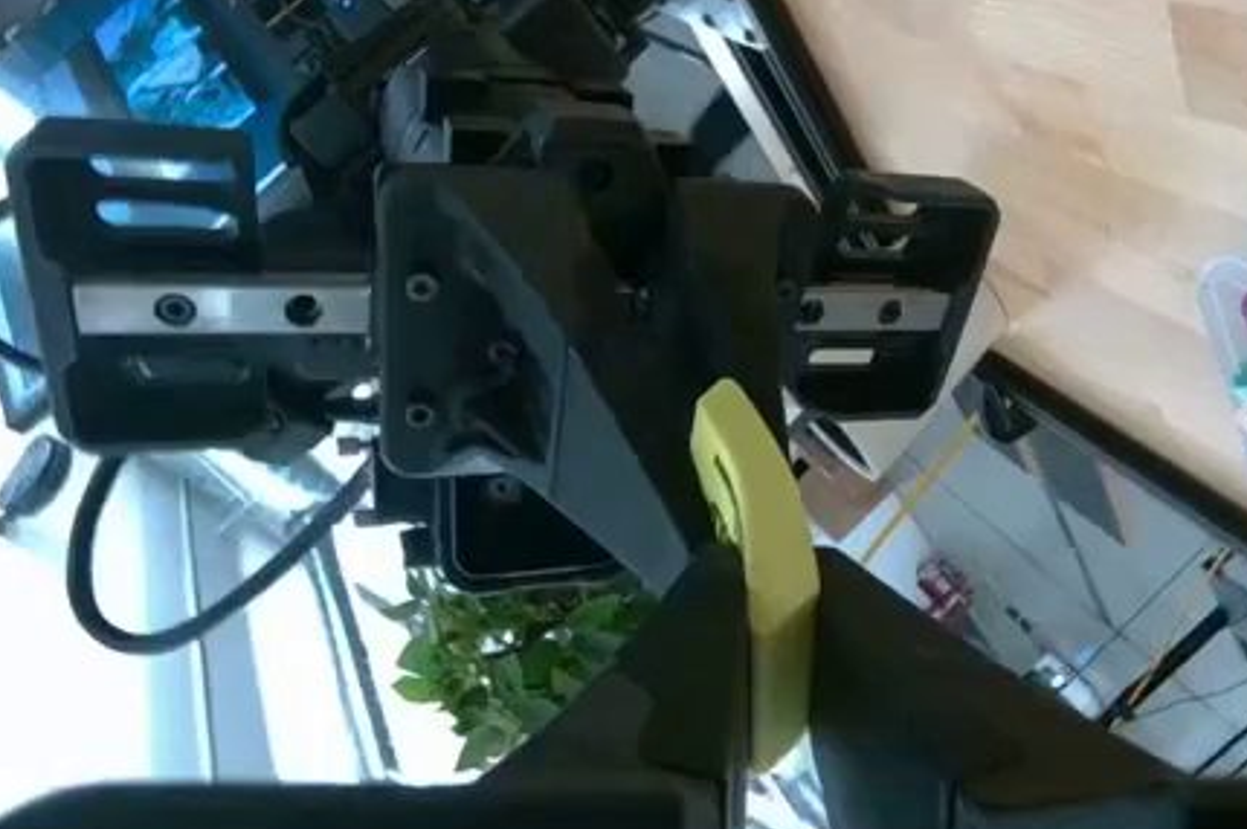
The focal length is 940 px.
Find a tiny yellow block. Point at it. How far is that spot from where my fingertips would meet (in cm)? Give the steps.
Where the fingertips would meet: at (779, 595), depth ≈ 11.0 cm
Tiny yellow block: at (755, 581), depth ≈ 9.6 cm
Forward = object depth - fingertip depth = 9.6 - 11.0 = -1.4 cm
Right of the fingertips ≈ -0.4 cm
Down from the fingertips ≈ -0.4 cm
Distance = √(forward² + right² + down²) = √((-1.4)² + (-0.4)² + (-0.4)²) = 1.5 cm
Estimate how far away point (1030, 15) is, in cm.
37.5
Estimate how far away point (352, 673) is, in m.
3.536
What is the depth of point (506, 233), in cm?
14.6
